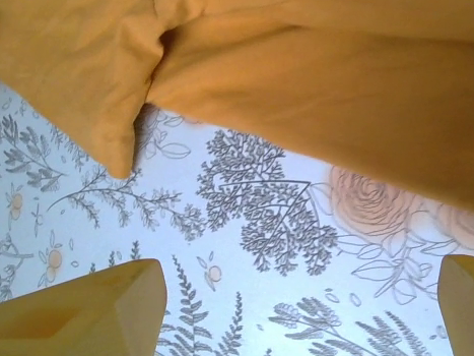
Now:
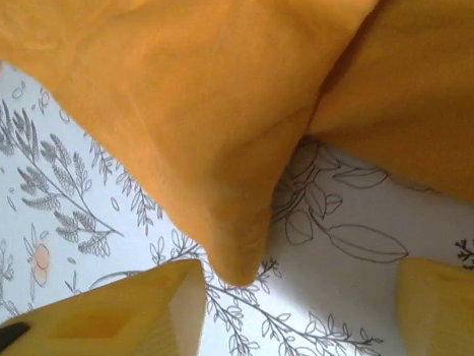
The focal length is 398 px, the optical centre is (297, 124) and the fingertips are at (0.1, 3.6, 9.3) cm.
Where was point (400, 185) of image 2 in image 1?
[188, 122]
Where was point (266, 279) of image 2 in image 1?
[136, 178]
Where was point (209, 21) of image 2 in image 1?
[107, 57]
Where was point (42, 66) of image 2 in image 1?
[23, 86]
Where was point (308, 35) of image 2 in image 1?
[139, 58]
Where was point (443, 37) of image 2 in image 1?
[193, 57]
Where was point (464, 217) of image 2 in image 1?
[209, 131]
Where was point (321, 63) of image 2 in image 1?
[145, 69]
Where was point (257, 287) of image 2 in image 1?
[132, 184]
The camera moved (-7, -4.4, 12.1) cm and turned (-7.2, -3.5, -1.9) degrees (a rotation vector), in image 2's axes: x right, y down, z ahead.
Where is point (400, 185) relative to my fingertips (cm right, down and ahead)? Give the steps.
Same point in image 1: (188, 122)
Lens distortion: small
Corrected for the turn = (188, 122) rotated by (7.2, 3.5, 1.9) degrees = (214, 69)
Disparity in x = 214 - 400 = -186 px
Pixels from centre = 214 - 297 = -83 px
Depth = (focal length × move right - pixels from centre × move ahead) / disparity = (398 × (-7) - (-83) × 12.1) / (-186) = (-2786 - (-1004.3)) / (-186) = -1781.7 / (-186) = 9.6 cm
Right of the camera = (x - centre x) × depth / focal length = (400 - 297) × 9.6 / 398 = 2.5 cm
Down from the camera = (y - centre y) × depth / focal length = (185 - 124) × 9.6 / 398 = 1.5 cm
From the fingertips = (right, down, depth) - fingertips = (2.5, 1.5, 9.6) - (0.1, 3.6, 9.3) = (2.4, -2.1, 0.3) cm
Would closing now pinch that exact spot? maybe
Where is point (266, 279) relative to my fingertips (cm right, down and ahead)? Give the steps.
Same point in image 1: (136, 178)
Lens distortion: small
Corrected for the turn = (136, 178) rotated by (7.2, 3.5, 1.9) degrees = (164, 122)
Disparity in y = 122 - 279 = -157 px
Pixels from centre = 122 - 124 = -2 px
Depth = (focal length × move down - pixels from centre × move ahead) / disparity = (398 × (-4.4) - (-2) × 12.1) / (-157) = (-1751.2 - (-24.2)) / (-157) = -1727 / (-157) = 11.0 cm
Right of the camera = (x - centre x) × depth / focal length = (266 - 297) × 11.0 / 398 = -0.9 cm
Down from the camera = (y - centre y) × depth / focal length = (279 - 124) × 11.0 / 398 = 4.3 cm
From the fingertips = (right, down, depth) - fingertips = (-0.9, 4.3, 11.0) - (0.1, 3.6, 9.3) = (-1.0, 0.7, 1.7) cm
Would closing now pinch that exact spot? maybe
